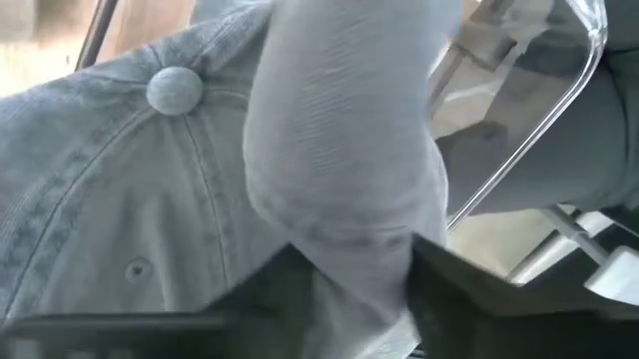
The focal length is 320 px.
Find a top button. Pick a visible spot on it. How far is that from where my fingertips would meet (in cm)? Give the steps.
Where the fingertips would meet: at (352, 239), depth ~ 11.0 cm
Top button: at (176, 88), depth ~ 11.2 cm
Forward = object depth - fingertip depth = 11.2 - 11.0 = 0.2 cm
Right of the fingertips ~ -6.1 cm
Down from the fingertips ~ -5.2 cm
Total distance = sqrt(forward**2 + right**2 + down**2) = sqrt(0.2**2 + (-6.1)**2 + (-5.2)**2) = 8.0 cm
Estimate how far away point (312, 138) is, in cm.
8.0
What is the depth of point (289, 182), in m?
0.083
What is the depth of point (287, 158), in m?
0.082
